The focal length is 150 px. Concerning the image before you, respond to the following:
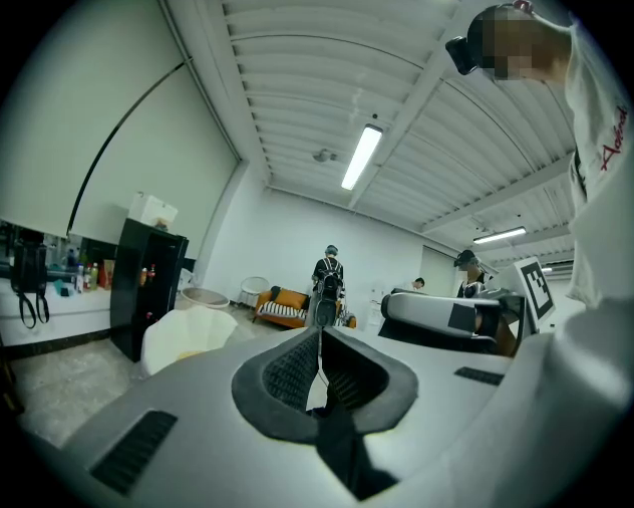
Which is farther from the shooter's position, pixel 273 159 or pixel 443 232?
pixel 443 232

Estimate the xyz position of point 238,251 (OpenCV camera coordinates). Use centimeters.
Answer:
(-158.7, -4.7, 287.4)

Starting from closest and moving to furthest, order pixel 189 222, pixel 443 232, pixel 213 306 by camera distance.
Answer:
pixel 213 306 → pixel 189 222 → pixel 443 232

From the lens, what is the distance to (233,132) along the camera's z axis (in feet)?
5.37

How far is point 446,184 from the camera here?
1792mm

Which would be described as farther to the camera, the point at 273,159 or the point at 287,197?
the point at 287,197

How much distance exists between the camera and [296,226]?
10.568 feet

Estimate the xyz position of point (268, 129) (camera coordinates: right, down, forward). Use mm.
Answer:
(-736, -1868, 1834)

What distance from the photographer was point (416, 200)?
247.8cm

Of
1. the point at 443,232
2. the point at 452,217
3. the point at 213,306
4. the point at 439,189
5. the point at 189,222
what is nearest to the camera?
the point at 213,306

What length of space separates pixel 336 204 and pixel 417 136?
208.5cm

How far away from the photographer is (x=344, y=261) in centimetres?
317.2

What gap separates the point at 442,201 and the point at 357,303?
2592mm

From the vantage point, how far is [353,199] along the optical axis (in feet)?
9.43

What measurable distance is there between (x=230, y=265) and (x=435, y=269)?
4.81 meters

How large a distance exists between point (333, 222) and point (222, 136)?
2574mm

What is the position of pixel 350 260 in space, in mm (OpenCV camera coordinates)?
(714, 140, 3183)

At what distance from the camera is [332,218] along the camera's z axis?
330.0cm

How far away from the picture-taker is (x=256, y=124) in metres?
1.77

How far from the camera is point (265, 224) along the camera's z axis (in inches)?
124.96

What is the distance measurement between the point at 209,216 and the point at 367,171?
2.44 meters

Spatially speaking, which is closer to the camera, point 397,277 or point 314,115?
point 314,115

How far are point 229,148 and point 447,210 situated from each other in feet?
13.13
